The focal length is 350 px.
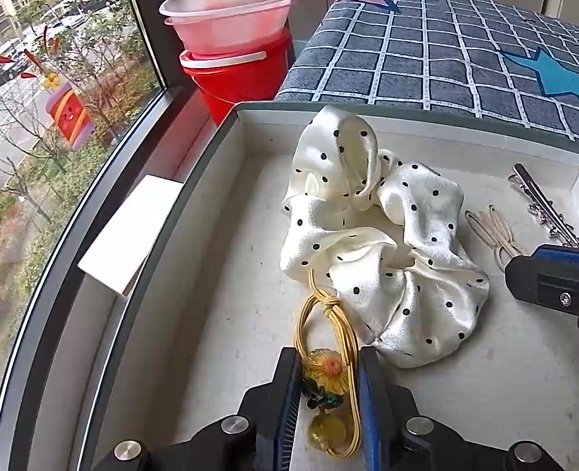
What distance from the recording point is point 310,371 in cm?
11.2

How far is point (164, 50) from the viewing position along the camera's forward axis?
99.0 centimetres

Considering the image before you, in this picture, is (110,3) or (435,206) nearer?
(435,206)

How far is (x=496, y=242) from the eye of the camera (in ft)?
0.480

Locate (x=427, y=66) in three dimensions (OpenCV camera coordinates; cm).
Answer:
(11.4, -14.9, 26.3)

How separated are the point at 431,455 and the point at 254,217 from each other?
0.139 metres

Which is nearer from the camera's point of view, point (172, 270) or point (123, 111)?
point (172, 270)

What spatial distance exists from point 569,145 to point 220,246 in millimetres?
197

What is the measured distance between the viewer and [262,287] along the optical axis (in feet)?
0.501

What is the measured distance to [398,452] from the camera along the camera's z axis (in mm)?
65

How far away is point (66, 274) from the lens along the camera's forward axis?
68.4 cm

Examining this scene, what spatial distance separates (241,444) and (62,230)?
0.892 metres

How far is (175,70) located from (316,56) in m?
0.962

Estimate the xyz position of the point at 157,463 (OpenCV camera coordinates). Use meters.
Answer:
(-0.032, 0.051, 0.065)

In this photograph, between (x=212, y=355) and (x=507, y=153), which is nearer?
(x=212, y=355)

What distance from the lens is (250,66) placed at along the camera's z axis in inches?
34.80

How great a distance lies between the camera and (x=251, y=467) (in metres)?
0.064
